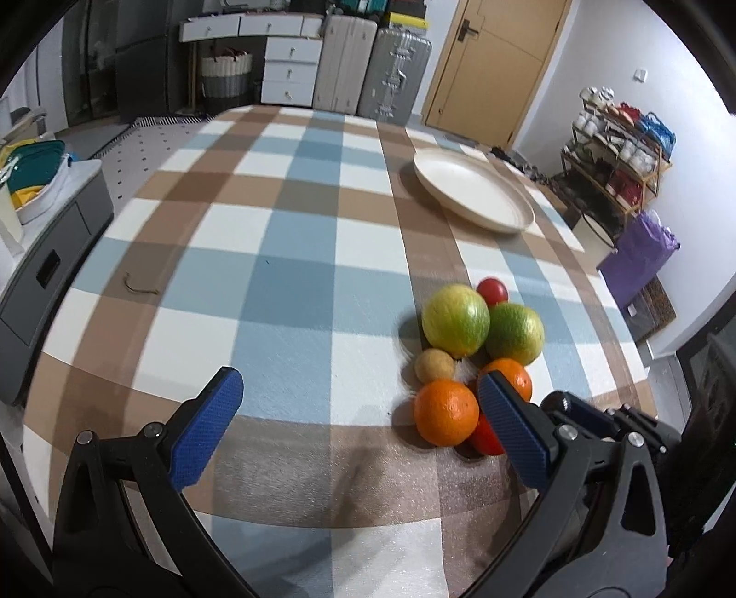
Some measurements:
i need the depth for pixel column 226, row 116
Somewhere near 41.6 cm.
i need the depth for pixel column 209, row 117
Somewhere near 142.5 cm.
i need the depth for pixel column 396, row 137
Somewhere near 47.6 cm.
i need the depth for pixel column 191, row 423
Somewhere near 6.7 cm.
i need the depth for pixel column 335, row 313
Somewhere near 20.6 cm.
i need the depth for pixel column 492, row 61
Somewhere near 155.3 cm.
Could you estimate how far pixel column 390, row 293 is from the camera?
About 23.0 cm from the camera.
